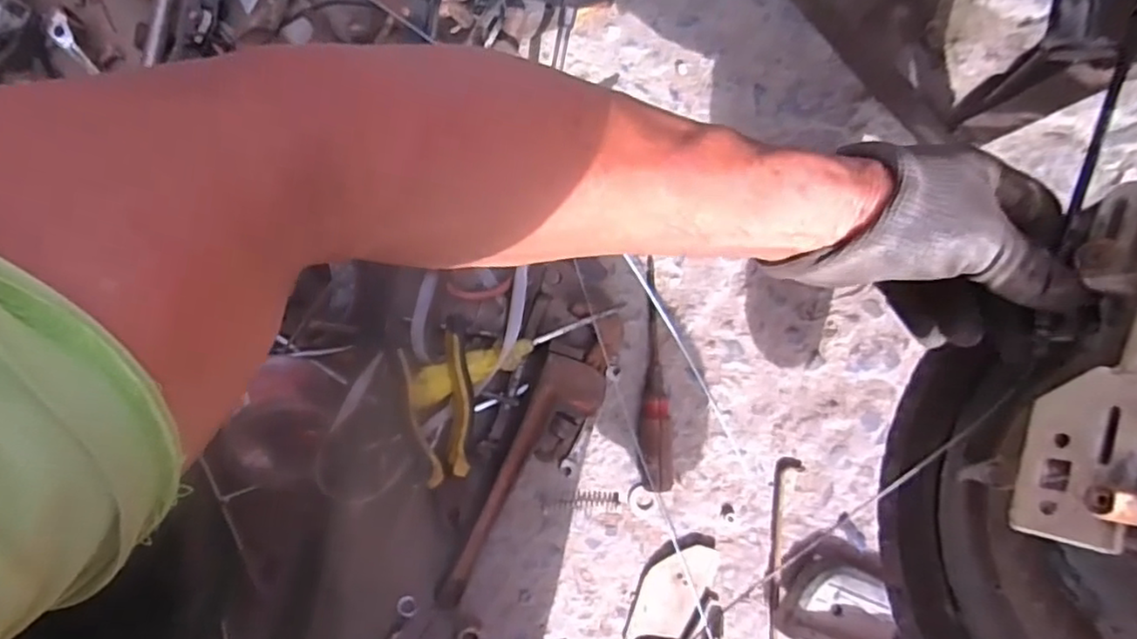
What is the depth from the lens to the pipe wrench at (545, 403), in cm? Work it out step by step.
Edge pixels: (569, 356), (454, 607)
Actual span across the view ~ 23.8 cm
Span in the image = sqrt((569 - 454)**2 + (607 - 356)**2) = 276 px
Focal length ~ 630 px
Depth = focal length * actual span / span in the image = 630 * 23.8 / 276 = 54.3 cm
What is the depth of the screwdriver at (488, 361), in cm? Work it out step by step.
Edge pixels: (409, 382), (618, 311)
Actual span across the view ~ 17.9 cm
Span in the image = sqrt((618 - 409)**2 + (382 - 311)**2) = 221 px
Depth = focal length * actual span / span in the image = 630 * 17.9 / 221 = 51.0 cm
